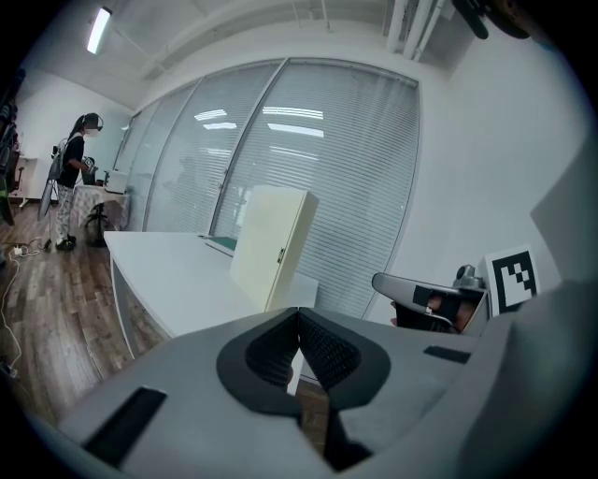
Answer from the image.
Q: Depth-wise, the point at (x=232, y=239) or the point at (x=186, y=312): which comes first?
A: point at (x=186, y=312)
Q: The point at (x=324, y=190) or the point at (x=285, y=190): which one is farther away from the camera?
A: point at (x=324, y=190)
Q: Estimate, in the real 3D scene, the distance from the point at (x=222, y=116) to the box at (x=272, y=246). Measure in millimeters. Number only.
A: 1203
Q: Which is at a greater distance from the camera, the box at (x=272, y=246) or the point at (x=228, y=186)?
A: point at (x=228, y=186)
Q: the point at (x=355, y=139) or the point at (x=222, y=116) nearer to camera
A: point at (x=355, y=139)
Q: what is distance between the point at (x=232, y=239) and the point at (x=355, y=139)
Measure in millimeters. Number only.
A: 907
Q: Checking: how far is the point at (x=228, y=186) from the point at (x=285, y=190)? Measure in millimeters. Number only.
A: 672
